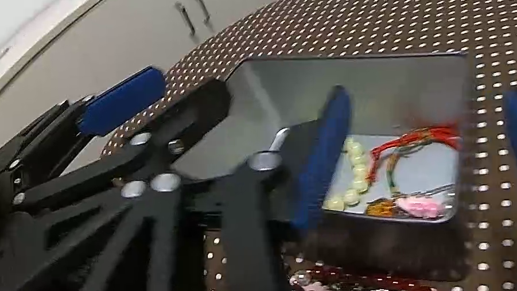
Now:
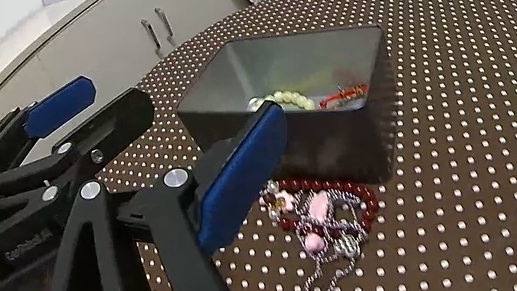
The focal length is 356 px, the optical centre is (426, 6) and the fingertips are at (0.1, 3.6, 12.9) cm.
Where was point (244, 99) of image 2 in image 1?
[277, 126]
